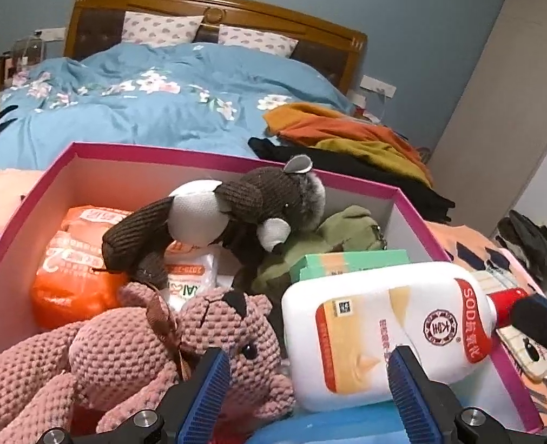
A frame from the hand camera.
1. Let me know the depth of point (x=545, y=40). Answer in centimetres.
127.6
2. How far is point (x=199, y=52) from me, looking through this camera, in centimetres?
133.0
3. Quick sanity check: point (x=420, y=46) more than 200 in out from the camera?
No
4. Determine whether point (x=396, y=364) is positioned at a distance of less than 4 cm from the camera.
No
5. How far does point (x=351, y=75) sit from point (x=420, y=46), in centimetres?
54.6
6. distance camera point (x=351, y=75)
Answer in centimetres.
187.4
